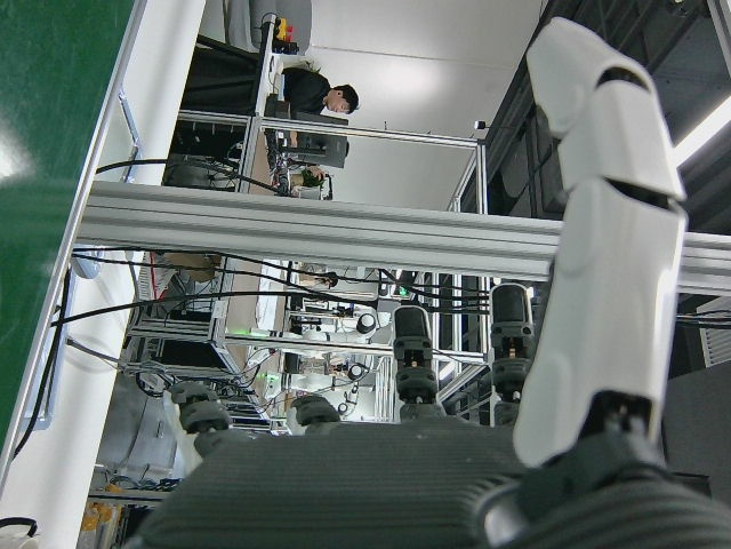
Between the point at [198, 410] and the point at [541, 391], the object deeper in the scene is the point at [198, 410].
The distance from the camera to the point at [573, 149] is 115 mm.
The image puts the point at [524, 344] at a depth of 229 mm.
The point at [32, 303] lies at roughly 335 mm from the camera.
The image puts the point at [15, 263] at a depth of 311 mm.
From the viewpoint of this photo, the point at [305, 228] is 550 mm away.
